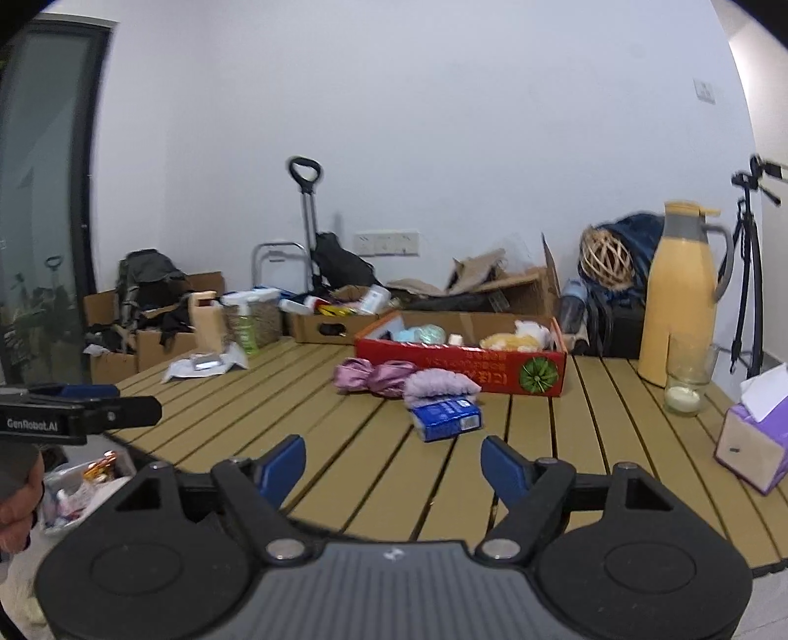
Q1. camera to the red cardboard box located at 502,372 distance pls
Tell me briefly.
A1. 52.3cm, roughly.

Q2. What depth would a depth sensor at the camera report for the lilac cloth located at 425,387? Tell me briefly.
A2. Maybe 48.8cm.

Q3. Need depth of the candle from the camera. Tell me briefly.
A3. Maybe 40.4cm.

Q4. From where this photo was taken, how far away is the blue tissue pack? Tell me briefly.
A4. Roughly 42.9cm from the viewpoint.

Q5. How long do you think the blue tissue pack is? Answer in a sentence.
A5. It's about 8.1cm long.

